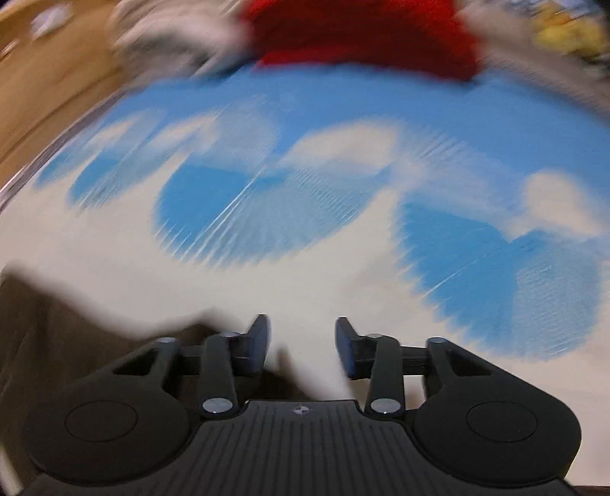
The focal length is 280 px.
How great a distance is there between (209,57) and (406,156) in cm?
60.9

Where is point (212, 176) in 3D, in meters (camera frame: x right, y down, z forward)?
(-0.111, -0.097, 0.323)

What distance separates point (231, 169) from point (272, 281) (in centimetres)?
17.2

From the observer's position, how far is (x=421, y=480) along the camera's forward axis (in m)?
0.035

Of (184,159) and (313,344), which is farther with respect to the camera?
(184,159)

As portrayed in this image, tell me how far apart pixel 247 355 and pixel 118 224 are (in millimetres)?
294

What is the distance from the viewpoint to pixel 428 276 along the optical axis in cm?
21.3

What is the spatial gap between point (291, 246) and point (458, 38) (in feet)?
1.900

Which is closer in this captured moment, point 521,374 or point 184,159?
point 521,374

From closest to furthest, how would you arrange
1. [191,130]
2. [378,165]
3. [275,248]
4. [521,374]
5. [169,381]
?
[169,381] < [521,374] < [275,248] < [378,165] < [191,130]

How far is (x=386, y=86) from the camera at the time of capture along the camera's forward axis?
1.556ft

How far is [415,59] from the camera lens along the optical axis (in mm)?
487

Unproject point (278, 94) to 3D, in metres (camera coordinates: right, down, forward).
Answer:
(-0.050, -0.308, 0.476)

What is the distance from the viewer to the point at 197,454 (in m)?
0.041

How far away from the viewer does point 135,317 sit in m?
0.212

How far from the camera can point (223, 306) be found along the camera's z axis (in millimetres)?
214

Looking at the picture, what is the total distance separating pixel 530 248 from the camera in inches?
8.52

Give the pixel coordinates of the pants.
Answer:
(57, 324)
